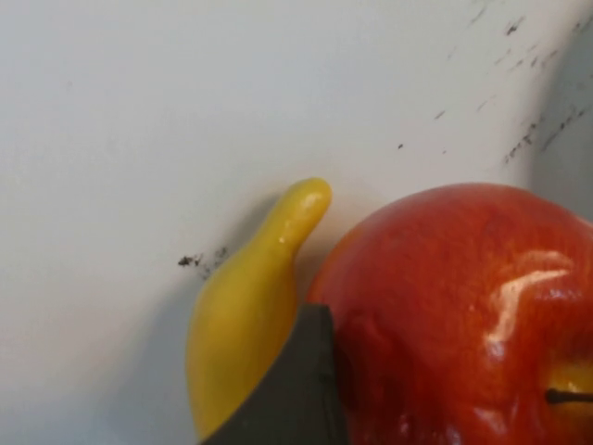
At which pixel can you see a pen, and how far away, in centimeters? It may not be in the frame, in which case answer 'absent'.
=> absent
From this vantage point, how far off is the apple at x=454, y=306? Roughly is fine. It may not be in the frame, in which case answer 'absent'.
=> about 9 centimetres
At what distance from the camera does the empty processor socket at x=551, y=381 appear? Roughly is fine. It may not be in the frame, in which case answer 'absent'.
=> absent
